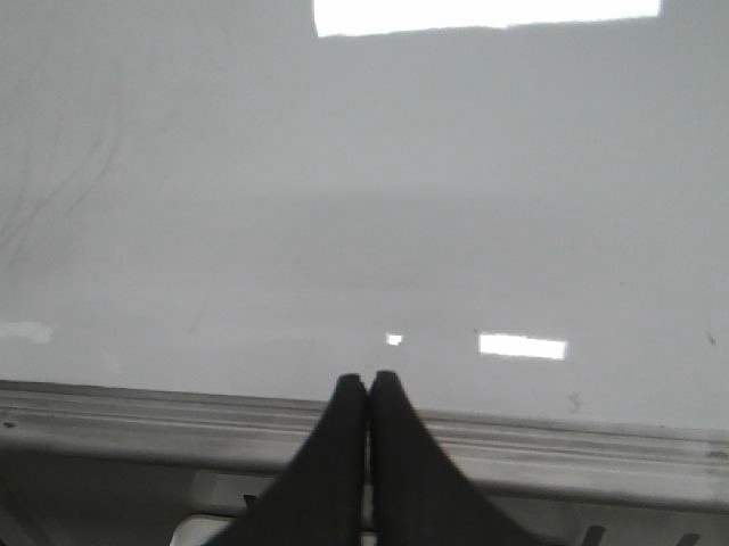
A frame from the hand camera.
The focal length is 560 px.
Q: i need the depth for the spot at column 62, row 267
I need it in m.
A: 0.185
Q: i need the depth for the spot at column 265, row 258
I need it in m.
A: 0.178
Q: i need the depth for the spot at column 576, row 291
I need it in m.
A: 0.168
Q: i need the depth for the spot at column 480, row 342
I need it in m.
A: 0.169
